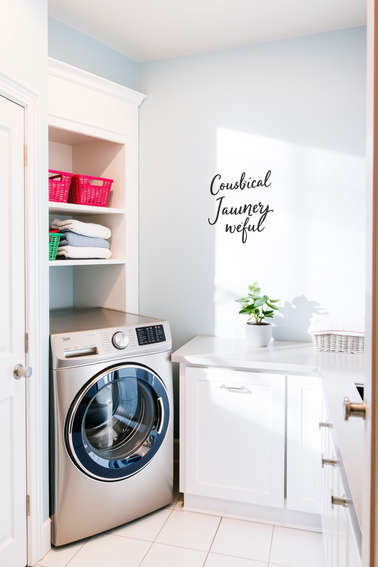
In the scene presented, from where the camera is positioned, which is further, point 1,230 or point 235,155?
point 235,155

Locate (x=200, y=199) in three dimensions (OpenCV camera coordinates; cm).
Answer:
(7, -54, 262)

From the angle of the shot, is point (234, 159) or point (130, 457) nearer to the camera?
point (130, 457)

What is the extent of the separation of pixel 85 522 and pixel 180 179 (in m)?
2.00

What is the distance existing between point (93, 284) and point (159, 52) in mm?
1534

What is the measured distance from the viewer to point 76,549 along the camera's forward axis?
193 centimetres

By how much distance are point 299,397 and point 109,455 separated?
0.97 m

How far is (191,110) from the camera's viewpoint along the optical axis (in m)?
2.61

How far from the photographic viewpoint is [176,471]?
2.66m

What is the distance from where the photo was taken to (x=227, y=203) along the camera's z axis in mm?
2562

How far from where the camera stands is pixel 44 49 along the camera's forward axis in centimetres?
180

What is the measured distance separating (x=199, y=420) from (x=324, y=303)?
3.18 ft

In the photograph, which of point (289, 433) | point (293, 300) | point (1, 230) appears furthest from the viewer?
point (293, 300)

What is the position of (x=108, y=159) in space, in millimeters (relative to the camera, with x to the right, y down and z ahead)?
(-522, -804, 2676)

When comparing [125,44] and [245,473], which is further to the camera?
[125,44]

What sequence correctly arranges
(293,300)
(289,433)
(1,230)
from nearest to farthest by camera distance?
(1,230) → (289,433) → (293,300)

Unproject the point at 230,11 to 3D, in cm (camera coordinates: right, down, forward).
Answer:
(22, -140, 212)

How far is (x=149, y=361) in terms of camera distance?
7.03 ft

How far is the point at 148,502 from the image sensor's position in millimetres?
2150

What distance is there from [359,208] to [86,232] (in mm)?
1543

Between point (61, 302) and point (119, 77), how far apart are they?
150 cm

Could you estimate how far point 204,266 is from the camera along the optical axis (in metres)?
2.64

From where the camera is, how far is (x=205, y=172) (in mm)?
2605
